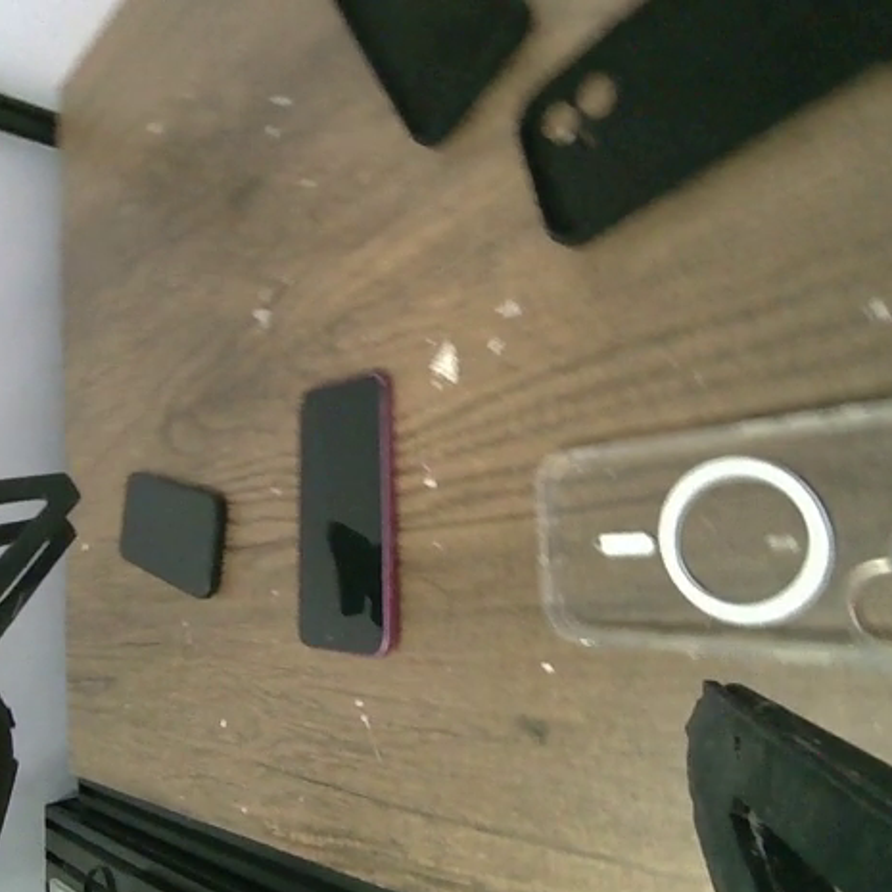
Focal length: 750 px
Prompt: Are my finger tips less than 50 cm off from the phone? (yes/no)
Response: Yes

